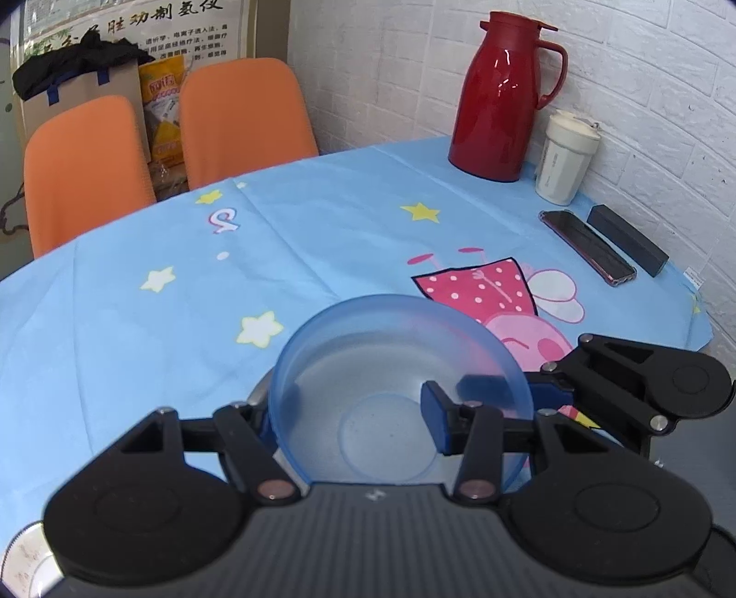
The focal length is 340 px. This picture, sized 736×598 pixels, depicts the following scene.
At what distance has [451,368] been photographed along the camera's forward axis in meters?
0.153

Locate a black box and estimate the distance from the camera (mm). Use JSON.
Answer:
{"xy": [628, 239], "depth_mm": 411}

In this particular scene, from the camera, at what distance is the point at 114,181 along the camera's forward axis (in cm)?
58.9

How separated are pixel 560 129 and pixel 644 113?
0.527ft

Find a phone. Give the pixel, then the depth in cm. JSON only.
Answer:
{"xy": [589, 246], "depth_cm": 40.5}

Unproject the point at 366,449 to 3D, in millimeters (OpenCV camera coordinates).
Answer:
(-6, 61, 137)

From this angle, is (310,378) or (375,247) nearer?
(310,378)

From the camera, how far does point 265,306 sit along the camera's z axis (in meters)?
0.283

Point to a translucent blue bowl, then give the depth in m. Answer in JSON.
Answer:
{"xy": [368, 368], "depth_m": 0.149}

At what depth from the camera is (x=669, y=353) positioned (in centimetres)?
11.4

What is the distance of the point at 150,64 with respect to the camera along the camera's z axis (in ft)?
2.438

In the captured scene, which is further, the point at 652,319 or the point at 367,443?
the point at 652,319

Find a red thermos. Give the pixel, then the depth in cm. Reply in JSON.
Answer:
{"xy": [501, 96], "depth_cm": 43.9}

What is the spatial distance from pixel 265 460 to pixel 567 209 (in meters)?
0.580

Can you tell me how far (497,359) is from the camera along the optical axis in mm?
140

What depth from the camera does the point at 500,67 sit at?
0.414 metres

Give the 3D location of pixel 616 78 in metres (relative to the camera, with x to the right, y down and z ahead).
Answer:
(0.378, -0.362, 0.356)

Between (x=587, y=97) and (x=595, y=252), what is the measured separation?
0.923 feet

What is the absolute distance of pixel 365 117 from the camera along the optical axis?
0.882 metres

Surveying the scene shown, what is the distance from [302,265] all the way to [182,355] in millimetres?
143

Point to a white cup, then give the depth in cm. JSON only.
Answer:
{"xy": [568, 156], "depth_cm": 43.4}
